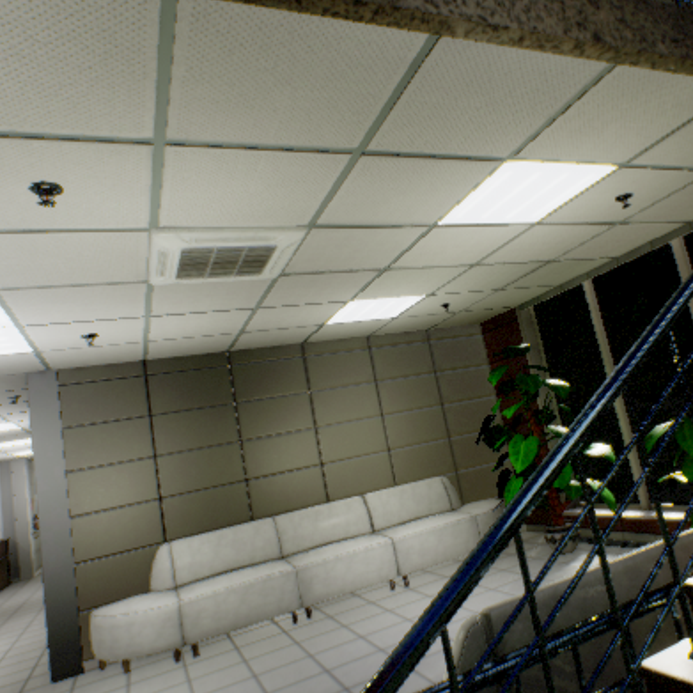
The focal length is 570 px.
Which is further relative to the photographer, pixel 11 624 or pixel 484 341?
pixel 11 624

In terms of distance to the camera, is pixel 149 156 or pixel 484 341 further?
pixel 484 341

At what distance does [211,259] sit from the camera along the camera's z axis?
4159mm

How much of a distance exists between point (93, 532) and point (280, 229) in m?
4.68

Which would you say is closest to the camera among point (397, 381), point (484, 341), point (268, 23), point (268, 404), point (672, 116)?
point (268, 23)

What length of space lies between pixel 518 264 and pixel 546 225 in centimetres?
113

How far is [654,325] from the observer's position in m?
1.97

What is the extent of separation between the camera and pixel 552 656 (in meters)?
1.87

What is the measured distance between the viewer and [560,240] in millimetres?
5265

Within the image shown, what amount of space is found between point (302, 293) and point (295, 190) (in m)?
2.21

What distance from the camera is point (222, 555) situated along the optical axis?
6.88 m

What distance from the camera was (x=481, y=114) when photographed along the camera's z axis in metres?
2.87

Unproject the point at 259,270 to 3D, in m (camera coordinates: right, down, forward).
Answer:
(-0.65, -0.60, 4.55)

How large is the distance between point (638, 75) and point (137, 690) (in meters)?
6.25

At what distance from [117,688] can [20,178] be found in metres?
4.90

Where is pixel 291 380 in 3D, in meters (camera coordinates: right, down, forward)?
(-0.70, 0.45, 7.87)

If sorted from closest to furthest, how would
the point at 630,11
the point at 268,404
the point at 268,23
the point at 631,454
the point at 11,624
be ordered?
the point at 268,23, the point at 630,11, the point at 631,454, the point at 268,404, the point at 11,624

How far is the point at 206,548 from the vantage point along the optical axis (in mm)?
6899

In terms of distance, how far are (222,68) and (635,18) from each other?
6.03 ft

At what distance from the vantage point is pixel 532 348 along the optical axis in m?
7.99

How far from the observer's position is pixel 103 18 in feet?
6.48

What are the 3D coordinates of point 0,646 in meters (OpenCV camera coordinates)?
(-4.83, 4.25, 8.76)

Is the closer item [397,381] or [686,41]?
[686,41]
